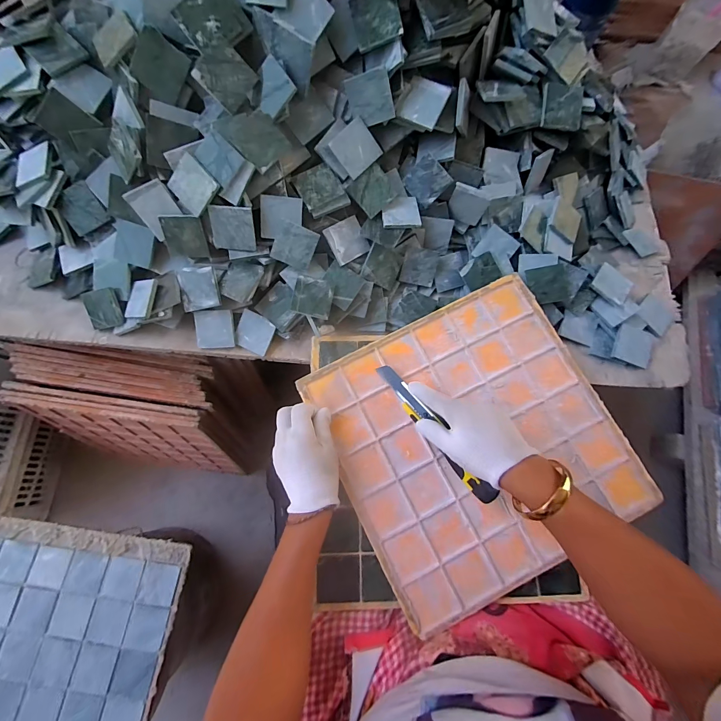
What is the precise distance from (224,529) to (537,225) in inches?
37.62

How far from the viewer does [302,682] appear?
1.007 ft

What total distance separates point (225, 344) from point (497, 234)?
399 mm

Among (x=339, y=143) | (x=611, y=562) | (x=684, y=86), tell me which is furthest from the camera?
(x=684, y=86)

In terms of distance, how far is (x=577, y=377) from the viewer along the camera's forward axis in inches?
16.69

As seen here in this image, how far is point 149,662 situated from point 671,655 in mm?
578

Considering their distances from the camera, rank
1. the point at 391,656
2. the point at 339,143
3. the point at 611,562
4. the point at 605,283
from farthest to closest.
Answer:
the point at 605,283
the point at 339,143
the point at 391,656
the point at 611,562

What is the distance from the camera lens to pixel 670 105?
70.6cm

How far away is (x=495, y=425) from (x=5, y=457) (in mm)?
966

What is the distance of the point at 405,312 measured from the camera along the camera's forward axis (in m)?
0.46

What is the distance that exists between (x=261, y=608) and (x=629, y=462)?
441mm

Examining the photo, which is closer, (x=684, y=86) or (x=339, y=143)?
(x=339, y=143)

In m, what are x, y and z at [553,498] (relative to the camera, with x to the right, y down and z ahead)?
(0.177, 0.126, 0.309)

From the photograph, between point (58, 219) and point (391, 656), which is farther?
point (58, 219)

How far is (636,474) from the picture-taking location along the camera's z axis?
0.40m

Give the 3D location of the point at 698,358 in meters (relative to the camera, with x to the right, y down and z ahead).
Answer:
(0.962, -0.007, 0.959)

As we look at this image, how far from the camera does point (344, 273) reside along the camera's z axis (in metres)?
0.44

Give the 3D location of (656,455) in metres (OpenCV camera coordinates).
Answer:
(0.791, 0.253, 0.900)

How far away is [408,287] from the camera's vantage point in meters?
0.48

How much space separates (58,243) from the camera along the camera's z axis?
46.4 cm

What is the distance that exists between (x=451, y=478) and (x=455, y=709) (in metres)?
0.20

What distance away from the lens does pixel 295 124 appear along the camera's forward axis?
0.40 m
